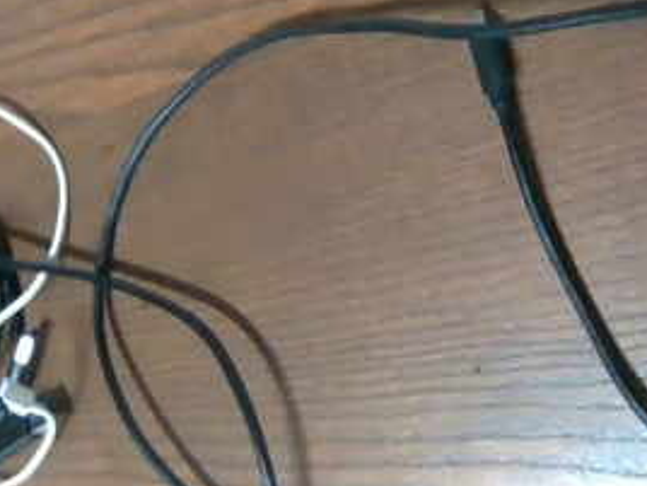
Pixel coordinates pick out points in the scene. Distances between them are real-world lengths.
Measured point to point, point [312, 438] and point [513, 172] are 4.8 inches apart.
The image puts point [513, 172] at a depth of 9.7 inches.
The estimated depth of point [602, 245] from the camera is 9.2 inches.
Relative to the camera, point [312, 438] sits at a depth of 11.4 inches.
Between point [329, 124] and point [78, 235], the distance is 5.4 inches.
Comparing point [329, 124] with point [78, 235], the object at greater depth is point [78, 235].
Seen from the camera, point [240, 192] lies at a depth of 12.0 inches.
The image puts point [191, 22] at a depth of 12.5 inches.
